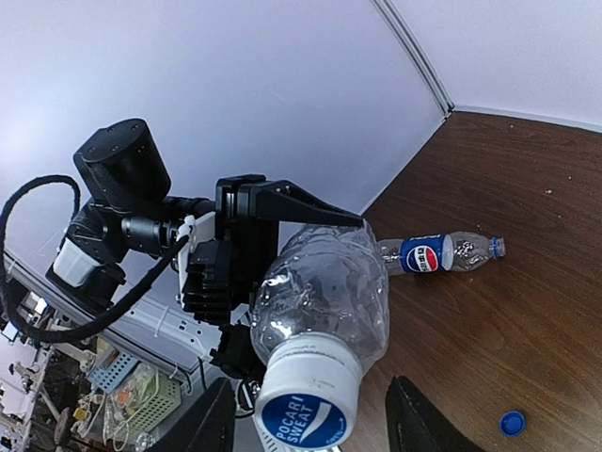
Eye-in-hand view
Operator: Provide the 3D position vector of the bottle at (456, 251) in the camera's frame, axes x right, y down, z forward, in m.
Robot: (0.228, 0.042, 0.445)
